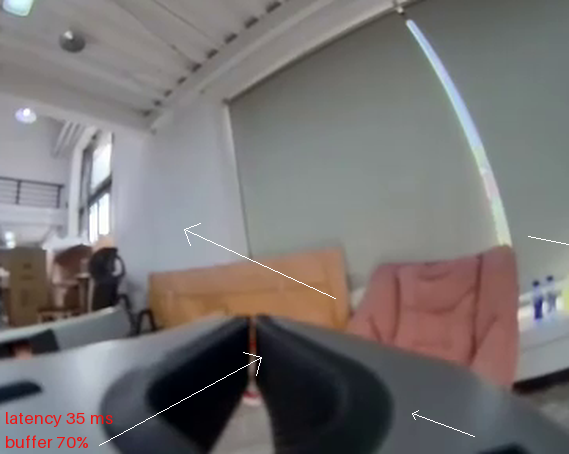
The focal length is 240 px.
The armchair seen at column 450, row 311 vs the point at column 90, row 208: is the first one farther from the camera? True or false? false
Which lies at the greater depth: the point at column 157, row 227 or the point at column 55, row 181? the point at column 55, row 181
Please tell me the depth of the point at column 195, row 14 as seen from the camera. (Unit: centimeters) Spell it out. one hundred thirty-eight centimetres
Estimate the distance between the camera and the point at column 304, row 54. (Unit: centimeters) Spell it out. one hundred seventy centimetres
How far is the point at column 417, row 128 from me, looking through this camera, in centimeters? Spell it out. one hundred thirty-four centimetres
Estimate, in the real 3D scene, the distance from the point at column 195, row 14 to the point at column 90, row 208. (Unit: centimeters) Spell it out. four hundred eighty-five centimetres
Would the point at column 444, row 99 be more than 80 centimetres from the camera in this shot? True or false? true
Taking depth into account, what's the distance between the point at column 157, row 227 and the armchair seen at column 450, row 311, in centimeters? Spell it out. two hundred fifty-eight centimetres
